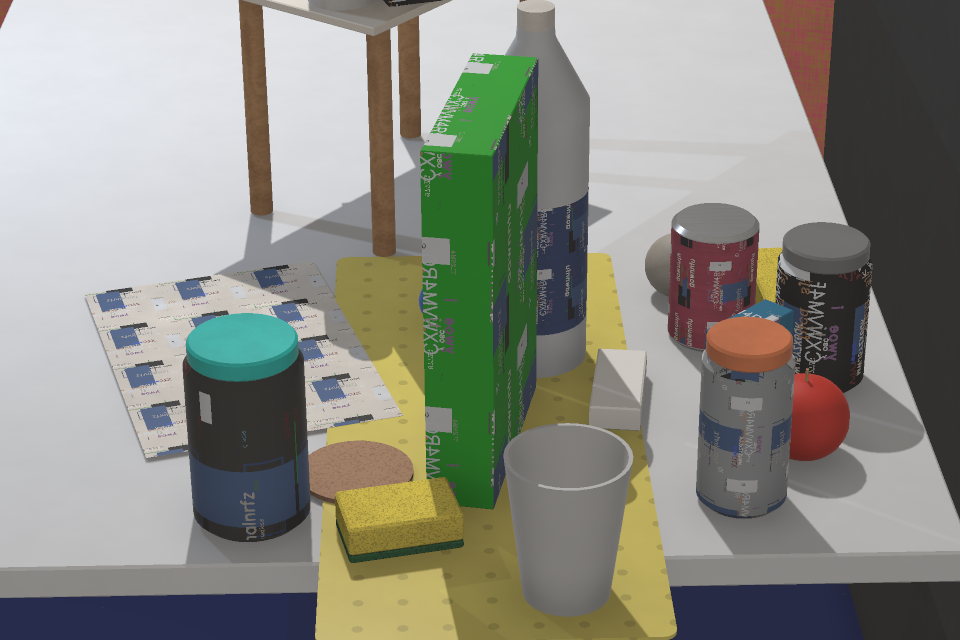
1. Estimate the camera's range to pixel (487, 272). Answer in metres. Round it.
1.7 meters
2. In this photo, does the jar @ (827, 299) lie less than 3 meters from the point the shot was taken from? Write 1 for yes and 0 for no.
1
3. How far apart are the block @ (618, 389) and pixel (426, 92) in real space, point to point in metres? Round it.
0.7 meters
